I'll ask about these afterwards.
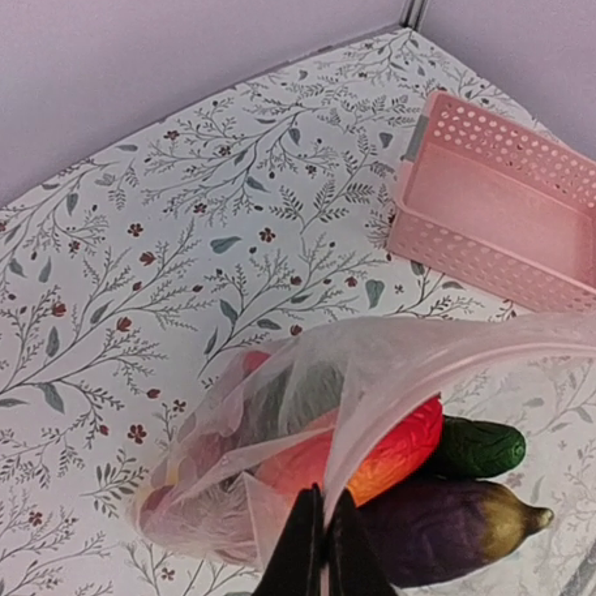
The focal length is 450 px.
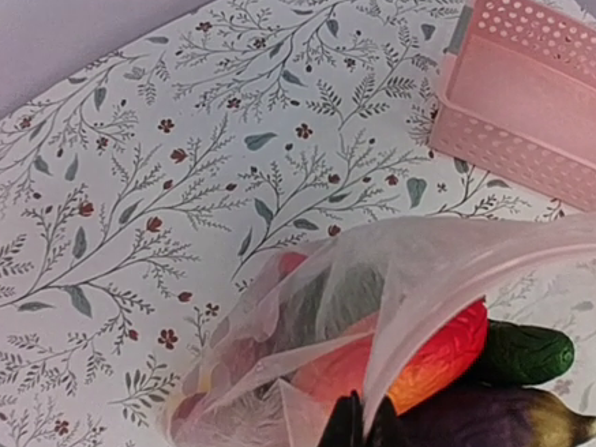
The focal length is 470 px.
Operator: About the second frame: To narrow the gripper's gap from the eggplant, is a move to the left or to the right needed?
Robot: right
